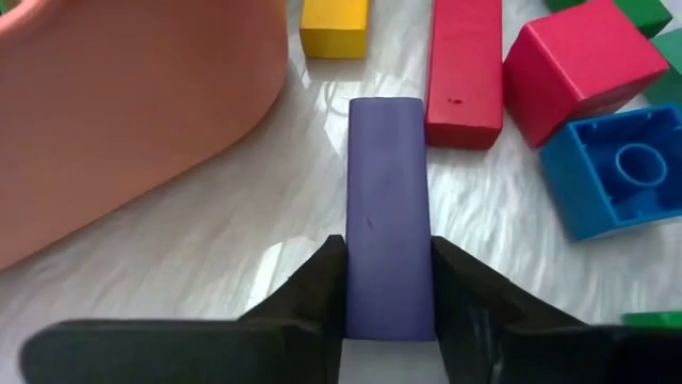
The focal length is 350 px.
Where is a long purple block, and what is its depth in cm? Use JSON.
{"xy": [389, 299], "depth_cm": 8.8}
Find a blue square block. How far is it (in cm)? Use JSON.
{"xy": [612, 155], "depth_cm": 10.0}
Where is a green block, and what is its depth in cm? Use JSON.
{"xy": [650, 20], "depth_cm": 11.6}
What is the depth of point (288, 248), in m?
0.111
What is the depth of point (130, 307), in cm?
10.7
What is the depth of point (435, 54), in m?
0.114
